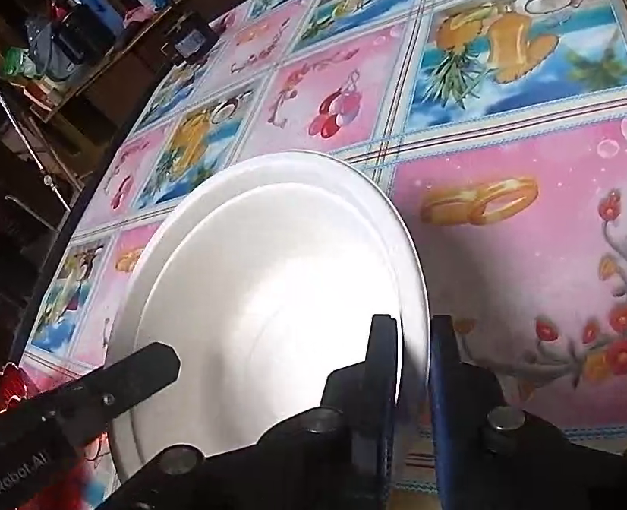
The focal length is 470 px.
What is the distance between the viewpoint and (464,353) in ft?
0.533

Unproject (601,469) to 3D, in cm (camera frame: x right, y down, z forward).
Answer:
(4.6, 3.8, 6.2)

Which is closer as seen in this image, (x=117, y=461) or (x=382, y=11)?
(x=117, y=461)

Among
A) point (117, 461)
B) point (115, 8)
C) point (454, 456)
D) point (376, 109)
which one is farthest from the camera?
point (115, 8)

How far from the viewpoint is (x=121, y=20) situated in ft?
4.926

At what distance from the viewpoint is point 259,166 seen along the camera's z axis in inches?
6.98

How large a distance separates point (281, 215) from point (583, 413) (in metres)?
0.132

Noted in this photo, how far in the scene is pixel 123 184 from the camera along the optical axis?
493 mm

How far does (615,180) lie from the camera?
153mm

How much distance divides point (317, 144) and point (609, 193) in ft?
0.602

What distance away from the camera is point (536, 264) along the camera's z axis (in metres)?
0.160

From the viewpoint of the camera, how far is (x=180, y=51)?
58.3 cm

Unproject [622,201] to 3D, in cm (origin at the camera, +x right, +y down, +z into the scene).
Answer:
(11.6, -1.8, 14.7)

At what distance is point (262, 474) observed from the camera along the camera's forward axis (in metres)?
0.071

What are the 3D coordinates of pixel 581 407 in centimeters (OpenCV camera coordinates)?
(8.2, 5.1, 12.5)

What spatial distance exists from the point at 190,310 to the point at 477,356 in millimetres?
126

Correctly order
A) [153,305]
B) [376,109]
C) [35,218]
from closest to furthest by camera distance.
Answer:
[153,305], [376,109], [35,218]

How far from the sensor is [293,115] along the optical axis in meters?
0.331

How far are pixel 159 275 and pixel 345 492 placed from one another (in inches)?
6.25

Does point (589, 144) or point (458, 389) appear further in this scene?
point (589, 144)

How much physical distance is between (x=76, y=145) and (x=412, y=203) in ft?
7.951

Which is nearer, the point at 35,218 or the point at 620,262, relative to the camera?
the point at 620,262

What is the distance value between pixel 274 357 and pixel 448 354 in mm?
109
